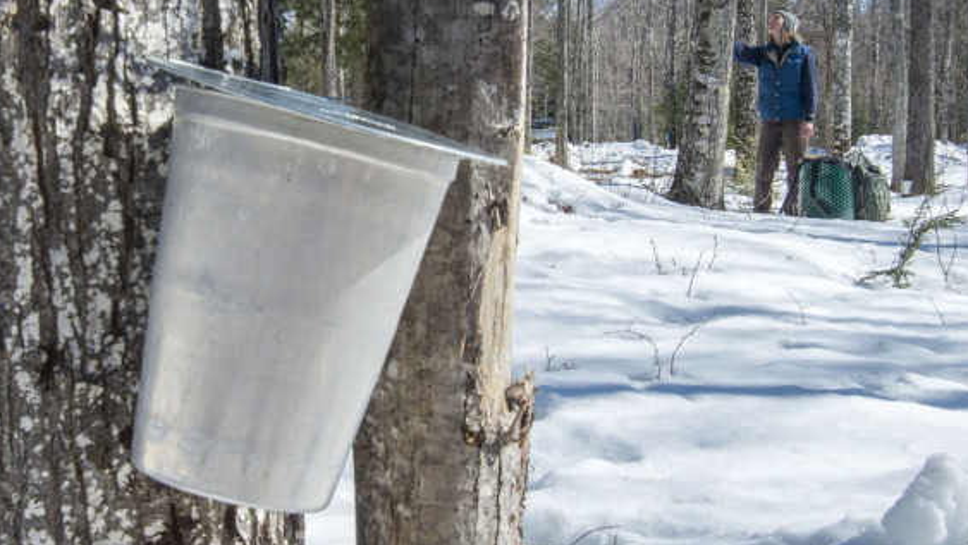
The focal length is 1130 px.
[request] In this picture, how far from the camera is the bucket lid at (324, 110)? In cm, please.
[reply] Roughly 79.5 centimeters.
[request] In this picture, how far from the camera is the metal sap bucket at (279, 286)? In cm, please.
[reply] Roughly 77.9 centimeters.
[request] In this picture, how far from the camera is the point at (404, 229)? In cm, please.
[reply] Roughly 80.0 centimeters.
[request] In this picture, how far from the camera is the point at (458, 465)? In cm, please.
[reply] Roughly 103.3 centimeters.
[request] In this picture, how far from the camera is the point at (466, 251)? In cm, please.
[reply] Roughly 103.0 centimeters.
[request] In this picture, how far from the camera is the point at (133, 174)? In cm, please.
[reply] Roughly 87.3 centimeters.
